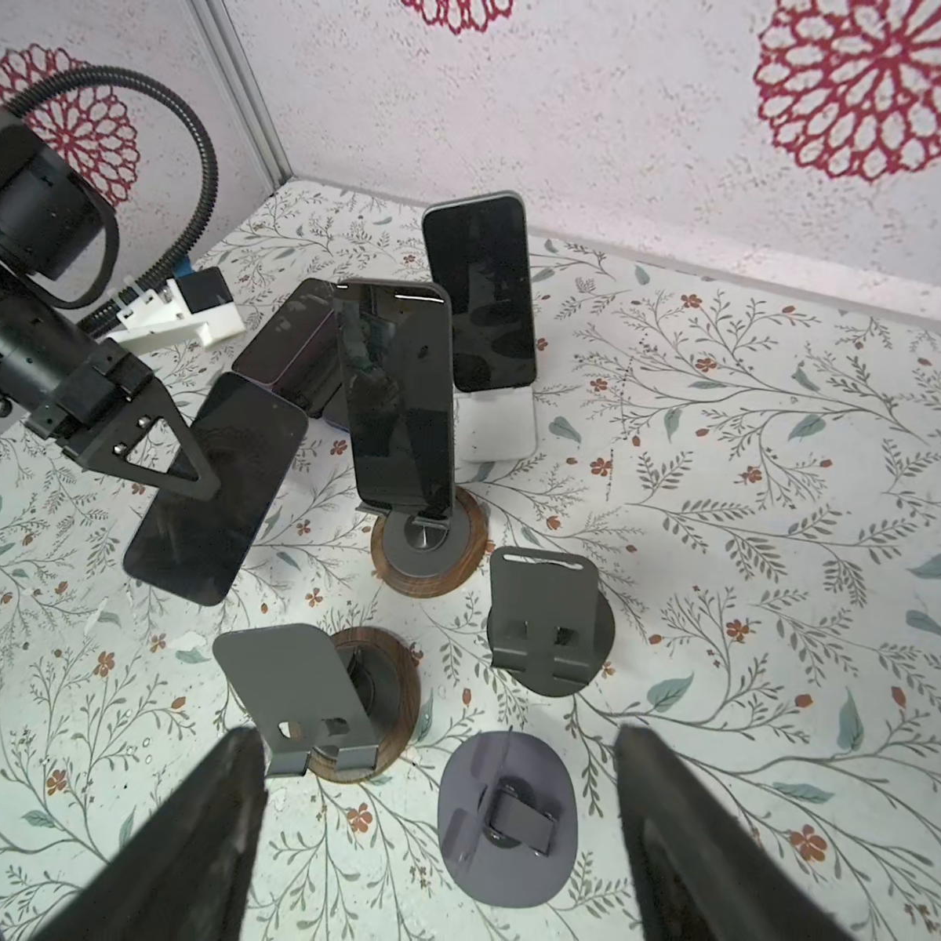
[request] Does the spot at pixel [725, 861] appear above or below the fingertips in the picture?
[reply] below
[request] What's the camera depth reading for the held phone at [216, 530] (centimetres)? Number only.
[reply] 36.5
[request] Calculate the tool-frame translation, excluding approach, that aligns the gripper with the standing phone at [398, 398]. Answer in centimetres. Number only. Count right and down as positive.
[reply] [-2.3, 2.8]
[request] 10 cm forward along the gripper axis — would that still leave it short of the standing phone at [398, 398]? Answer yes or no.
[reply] yes
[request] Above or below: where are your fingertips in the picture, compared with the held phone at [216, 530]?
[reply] below
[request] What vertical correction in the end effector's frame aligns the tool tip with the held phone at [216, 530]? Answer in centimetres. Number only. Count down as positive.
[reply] 12.0
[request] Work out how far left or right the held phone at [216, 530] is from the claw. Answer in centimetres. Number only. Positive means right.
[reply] -15.3
